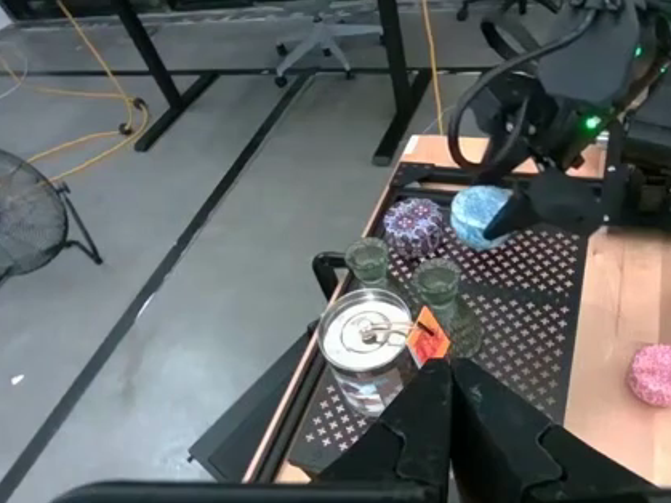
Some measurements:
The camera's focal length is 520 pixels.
is the purple-speckled holder at (415, 223) less than 10 centimetres across
Answer yes or no.
=> Yes.
In the camera's frame, what displacement brings the purple-speckled holder at (415, 223) to where the orange tag at (426, 340) is? Give left/right, up/down and forward/back. Use cm.
=> 0.4 centimetres to the right; 10.9 centimetres down; 13.3 centimetres back.
